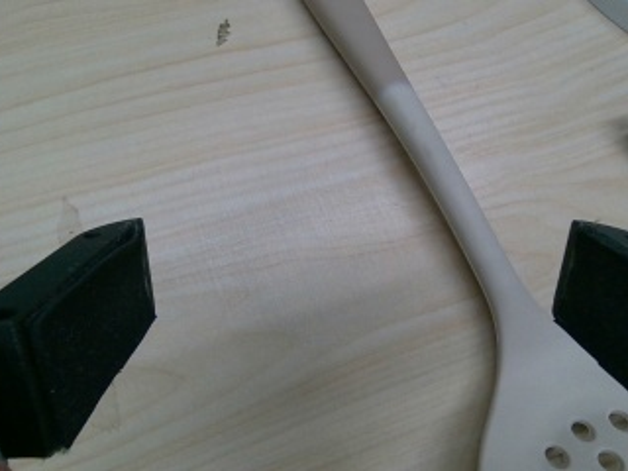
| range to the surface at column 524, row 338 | 0.142 meters |
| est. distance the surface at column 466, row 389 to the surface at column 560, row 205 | 0.085 meters |
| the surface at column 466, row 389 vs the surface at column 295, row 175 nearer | The surface at column 466, row 389 |
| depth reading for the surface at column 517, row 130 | 0.182 meters |
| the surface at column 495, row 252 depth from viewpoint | 0.148 meters |
